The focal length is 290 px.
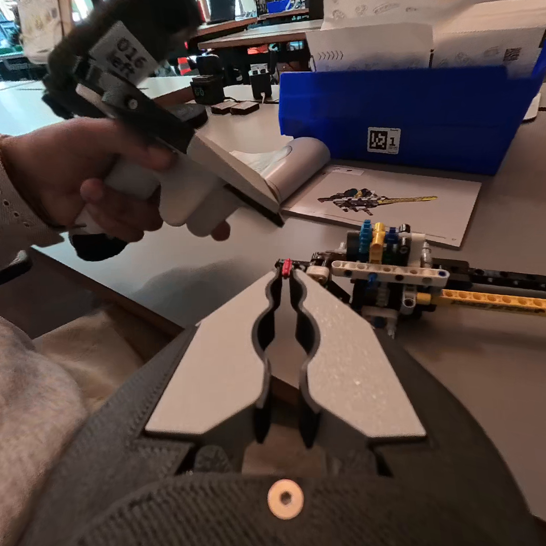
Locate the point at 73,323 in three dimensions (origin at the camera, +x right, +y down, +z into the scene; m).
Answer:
(-0.203, 0.053, 0.305)

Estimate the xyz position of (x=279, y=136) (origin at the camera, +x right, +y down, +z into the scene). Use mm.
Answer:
(13, -238, 539)

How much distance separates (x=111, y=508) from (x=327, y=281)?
159mm

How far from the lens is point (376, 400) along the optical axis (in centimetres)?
6.8

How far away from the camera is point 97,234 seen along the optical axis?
0.25m

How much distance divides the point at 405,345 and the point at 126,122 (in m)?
0.23

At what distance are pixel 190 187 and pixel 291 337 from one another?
0.12 meters

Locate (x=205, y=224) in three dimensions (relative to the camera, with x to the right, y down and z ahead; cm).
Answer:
(-5.3, -3.7, 23.9)

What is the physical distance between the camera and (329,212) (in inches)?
12.49

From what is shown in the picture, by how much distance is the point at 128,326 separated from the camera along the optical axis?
28.7cm

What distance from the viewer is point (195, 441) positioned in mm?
61

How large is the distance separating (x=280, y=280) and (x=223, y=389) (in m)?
0.07

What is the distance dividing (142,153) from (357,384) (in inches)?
7.50

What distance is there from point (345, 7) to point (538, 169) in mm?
282

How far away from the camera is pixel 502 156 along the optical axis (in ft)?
1.03

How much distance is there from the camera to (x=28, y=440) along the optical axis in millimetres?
120

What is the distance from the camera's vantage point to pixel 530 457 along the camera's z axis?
128 millimetres

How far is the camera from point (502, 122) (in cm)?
29.6
